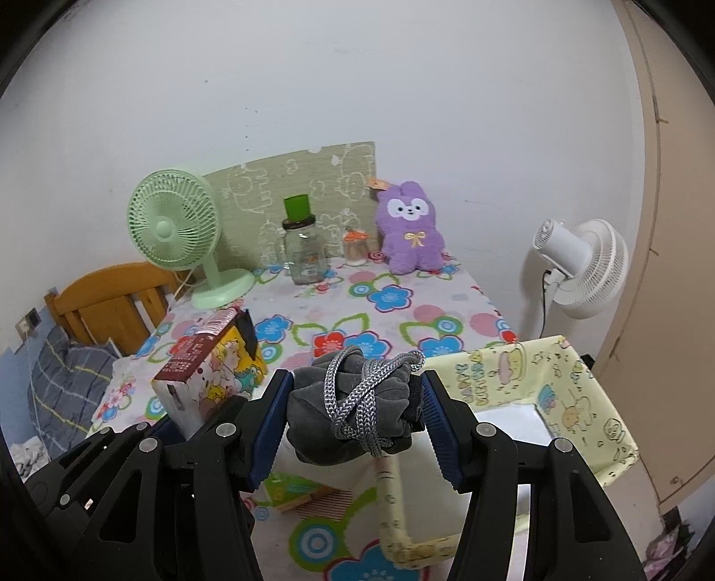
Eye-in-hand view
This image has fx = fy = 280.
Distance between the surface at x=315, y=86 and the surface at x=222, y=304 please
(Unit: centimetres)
54.5 cm
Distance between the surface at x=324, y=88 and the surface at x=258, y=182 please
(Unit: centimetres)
28.1 cm
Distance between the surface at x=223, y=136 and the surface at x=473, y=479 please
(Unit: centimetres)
74.3 cm
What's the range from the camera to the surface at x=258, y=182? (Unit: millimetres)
597 mm
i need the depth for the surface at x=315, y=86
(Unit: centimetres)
47.8 cm
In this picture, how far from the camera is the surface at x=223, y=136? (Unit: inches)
20.6 in
